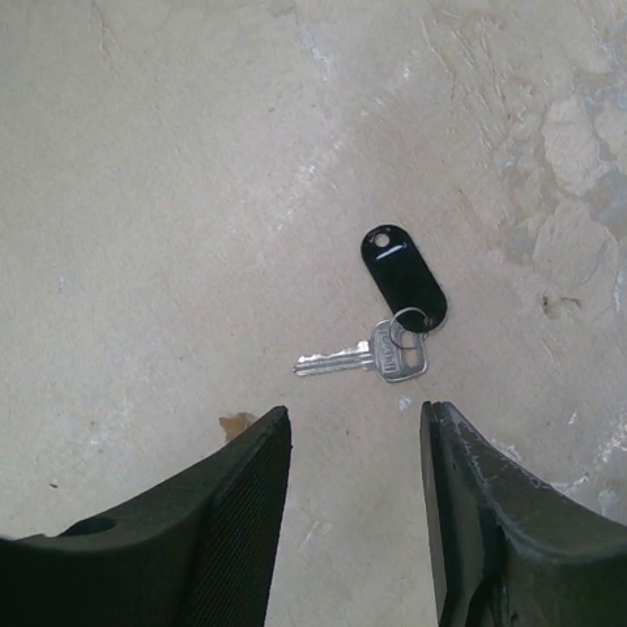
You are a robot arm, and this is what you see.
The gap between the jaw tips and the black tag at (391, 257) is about four inches.
